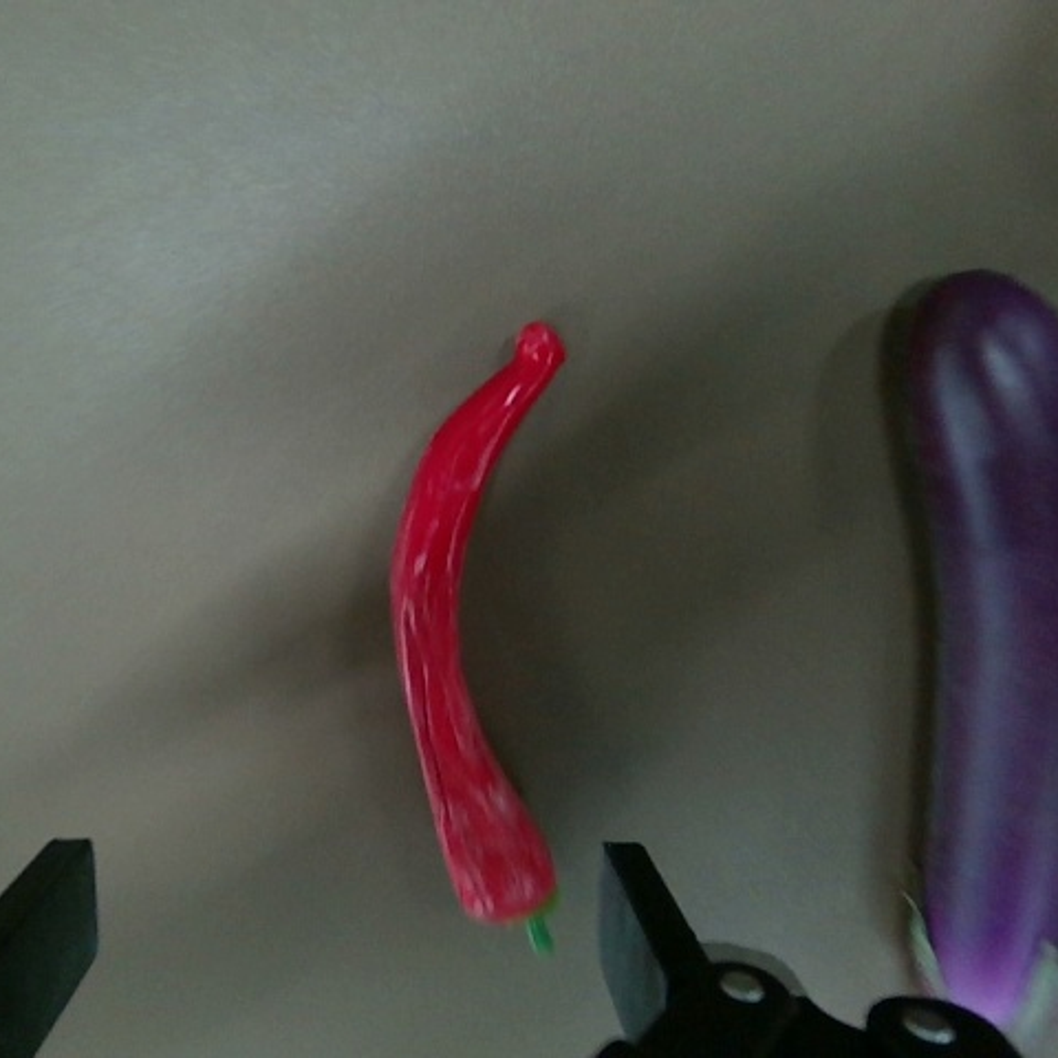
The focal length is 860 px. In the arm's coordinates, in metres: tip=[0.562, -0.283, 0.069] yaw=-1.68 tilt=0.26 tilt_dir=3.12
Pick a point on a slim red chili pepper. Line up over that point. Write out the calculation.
Slim red chili pepper: pixel (492, 843)
Going straight down, the gripper lands at: (358, 671)
Error right in the picture ≈ 0.035 m
Error up in the picture ≈ -0.039 m
Picture right, in the arm's axes = (cos(yaw), sin(yaw)) = (cos(-1.68), sin(-1.68)) = (-0.109, -0.994)
Picture up, in the arm's axes = (-sin(yaw), cos(yaw)) = (0.994, -0.109)
Move = error right * picture right + error up * picture up = 0.035 * (-0.109, -0.994) + (-0.039) * (0.994, -0.109) = (-0.043, -0.031) m
New position = tip + move = (0.562, -0.283) + (-0.043, -0.031) = (0.519, -0.314) m
Distance to move = sqrt((-0.043)^2 + (-0.031)^2) = 0.053 m
Lined up before the move (within 0.02 m)? 0.053 >= 0.02, so no
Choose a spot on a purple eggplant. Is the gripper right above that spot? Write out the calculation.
Purple eggplant: pixel (1001, 402)
Going straight down, the gripper lands at: (358, 671)
Error right in the picture ≈ 0.146 m
Error up in the picture ≈ 0.076 m
Picture right, in the arm's axes = (cos(yaw), sin(yaw)) = (cos(-1.68), sin(-1.68)) = (-0.109, -0.994)
Picture up, in the arm's axes = (-sin(yaw), cos(yaw)) = (0.994, -0.109)
Move = error right * picture right + error up * picture up = 0.146 * (-0.109, -0.994) + 0.076 * (0.994, -0.109) = (0.060, -0.153) m
New position = tip + move = (0.562, -0.283) + (0.060, -0.153) = (0.622, -0.436) m
Distance to move = sqrt(0.060^2 + (-0.153)^2) = 0.164 m
Lined up (within 0.02 m)? 0.164 >= 0.02, so no
